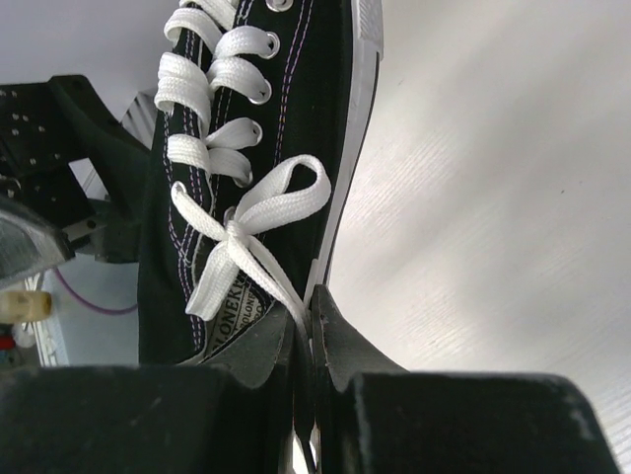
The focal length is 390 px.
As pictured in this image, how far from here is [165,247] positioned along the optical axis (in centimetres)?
15.1

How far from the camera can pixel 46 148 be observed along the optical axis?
22.9 cm

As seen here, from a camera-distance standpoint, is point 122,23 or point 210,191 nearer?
point 210,191

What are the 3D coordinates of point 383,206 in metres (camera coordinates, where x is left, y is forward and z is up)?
(-0.068, 0.387, 0.033)

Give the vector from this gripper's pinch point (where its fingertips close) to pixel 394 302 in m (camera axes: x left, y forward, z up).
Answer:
(-0.080, 0.222, -0.040)

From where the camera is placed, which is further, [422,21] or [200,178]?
[422,21]

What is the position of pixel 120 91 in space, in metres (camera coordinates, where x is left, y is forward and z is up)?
(0.346, 0.681, 0.265)

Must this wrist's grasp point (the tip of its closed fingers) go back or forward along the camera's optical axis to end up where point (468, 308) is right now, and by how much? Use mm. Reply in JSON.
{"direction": "forward", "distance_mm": 181}

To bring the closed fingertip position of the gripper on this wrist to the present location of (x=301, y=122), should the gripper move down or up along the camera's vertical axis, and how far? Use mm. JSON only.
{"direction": "up", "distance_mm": 63}

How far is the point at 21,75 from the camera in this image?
0.582m

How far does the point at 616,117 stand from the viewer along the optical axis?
0.916 feet

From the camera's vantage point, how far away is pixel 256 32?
0.456ft

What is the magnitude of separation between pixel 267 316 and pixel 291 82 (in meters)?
0.085

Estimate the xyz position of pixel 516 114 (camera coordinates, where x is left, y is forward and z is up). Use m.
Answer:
(-0.168, 0.320, 0.105)

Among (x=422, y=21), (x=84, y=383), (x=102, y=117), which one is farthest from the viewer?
(x=422, y=21)

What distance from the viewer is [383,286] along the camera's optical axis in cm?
38.0

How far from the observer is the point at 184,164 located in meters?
0.139

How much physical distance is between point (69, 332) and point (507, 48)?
87.7 centimetres

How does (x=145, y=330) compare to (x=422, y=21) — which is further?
(x=422, y=21)

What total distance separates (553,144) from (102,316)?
0.736 m

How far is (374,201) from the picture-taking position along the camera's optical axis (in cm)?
39.3

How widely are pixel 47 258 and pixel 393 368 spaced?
0.485 ft

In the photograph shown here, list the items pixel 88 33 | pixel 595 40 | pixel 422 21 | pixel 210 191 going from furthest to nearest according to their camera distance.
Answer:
pixel 88 33, pixel 422 21, pixel 595 40, pixel 210 191

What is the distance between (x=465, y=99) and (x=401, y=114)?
6.2 cm

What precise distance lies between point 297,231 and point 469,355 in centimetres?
25.6

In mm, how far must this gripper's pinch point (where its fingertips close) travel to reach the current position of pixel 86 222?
176

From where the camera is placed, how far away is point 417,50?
1.238 ft
